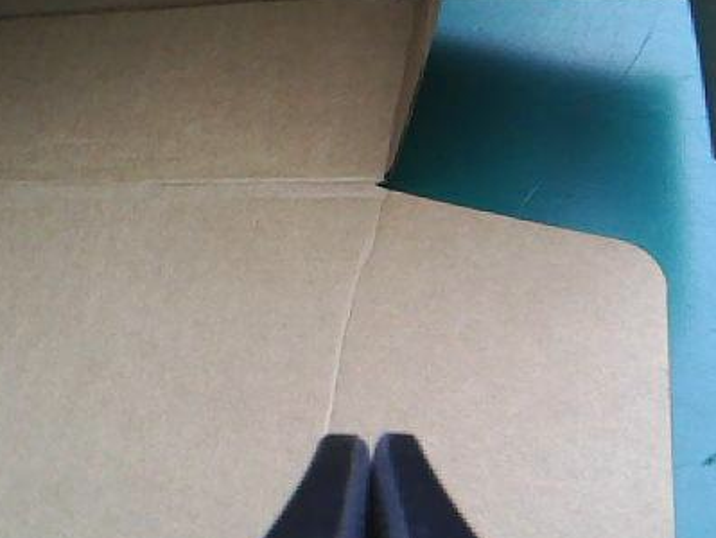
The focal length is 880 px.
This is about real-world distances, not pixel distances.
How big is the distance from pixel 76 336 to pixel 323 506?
0.224 m

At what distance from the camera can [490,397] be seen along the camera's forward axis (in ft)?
0.857

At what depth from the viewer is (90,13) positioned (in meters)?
0.399

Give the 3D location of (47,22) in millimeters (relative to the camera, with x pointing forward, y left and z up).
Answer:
(404, 141, 112)

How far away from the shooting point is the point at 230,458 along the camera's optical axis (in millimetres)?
264

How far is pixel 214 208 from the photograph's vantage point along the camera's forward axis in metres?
0.323

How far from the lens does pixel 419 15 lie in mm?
351

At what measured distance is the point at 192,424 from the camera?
0.273 metres

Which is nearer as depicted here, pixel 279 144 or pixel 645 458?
pixel 645 458

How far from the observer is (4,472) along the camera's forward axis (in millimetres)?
275

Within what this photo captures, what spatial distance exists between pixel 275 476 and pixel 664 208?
15.4 cm

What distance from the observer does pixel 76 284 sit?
31.4 centimetres

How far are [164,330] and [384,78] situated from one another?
5.18 inches

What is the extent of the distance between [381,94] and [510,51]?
5.7cm

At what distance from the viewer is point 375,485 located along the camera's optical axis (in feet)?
0.333

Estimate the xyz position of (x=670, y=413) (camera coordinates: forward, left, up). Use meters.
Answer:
(0.251, -0.088, -0.041)

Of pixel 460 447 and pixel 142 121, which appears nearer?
pixel 460 447

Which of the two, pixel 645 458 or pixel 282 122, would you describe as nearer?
pixel 645 458

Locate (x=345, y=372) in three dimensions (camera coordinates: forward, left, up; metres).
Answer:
(0.274, 0.004, -0.032)

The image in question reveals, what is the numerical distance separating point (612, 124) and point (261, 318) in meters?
0.145

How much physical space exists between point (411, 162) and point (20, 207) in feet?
0.495
